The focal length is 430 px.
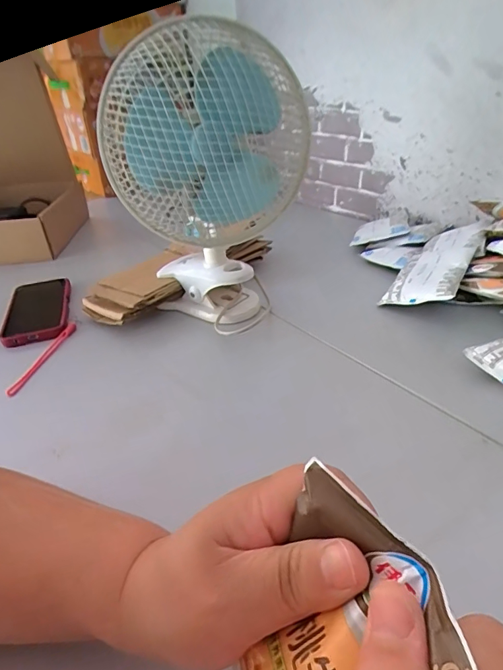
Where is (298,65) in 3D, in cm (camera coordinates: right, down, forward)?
(8.8, -50.1, 80.1)

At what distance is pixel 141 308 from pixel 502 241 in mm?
484

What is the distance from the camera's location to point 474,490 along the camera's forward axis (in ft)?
1.103

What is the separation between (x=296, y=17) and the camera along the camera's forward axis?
767mm

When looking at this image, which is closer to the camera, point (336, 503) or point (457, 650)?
point (457, 650)

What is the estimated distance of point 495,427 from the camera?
40.7cm

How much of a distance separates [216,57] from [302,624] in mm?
415

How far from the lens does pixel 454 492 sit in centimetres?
33.4

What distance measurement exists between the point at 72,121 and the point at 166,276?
127.5 cm

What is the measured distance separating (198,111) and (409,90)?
44.8 centimetres

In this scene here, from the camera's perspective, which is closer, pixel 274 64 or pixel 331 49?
pixel 274 64

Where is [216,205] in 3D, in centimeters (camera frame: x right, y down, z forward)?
(-3.6, -13.4, 44.5)

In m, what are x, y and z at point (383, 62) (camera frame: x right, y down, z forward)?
(0.222, -0.458, 0.724)

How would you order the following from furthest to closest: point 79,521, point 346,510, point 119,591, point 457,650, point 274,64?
point 274,64
point 79,521
point 119,591
point 346,510
point 457,650

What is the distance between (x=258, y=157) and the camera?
42.9 cm

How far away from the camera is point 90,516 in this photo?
0.811 ft

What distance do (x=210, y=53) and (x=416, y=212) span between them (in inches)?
20.86

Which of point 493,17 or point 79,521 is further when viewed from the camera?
point 493,17

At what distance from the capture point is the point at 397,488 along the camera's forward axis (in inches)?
13.27

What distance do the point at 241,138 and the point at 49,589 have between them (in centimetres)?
38.3

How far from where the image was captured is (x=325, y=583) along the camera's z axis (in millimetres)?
154

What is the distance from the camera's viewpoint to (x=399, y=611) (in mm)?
132

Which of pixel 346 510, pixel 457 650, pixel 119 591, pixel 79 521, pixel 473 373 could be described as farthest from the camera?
pixel 473 373
